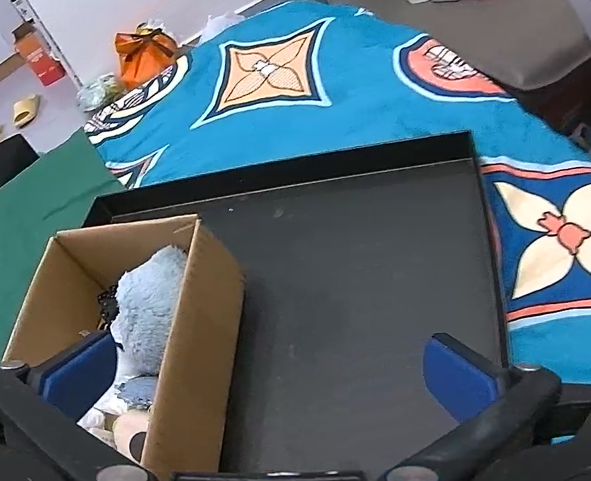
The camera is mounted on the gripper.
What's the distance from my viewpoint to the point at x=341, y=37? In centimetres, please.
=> 61.4 centimetres
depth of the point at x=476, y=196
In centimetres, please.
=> 40.3 centimetres
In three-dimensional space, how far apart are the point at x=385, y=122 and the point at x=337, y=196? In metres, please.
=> 0.109 metres
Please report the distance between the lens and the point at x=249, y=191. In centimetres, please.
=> 49.2 centimetres
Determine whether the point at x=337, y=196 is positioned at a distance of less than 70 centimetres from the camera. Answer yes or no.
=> yes
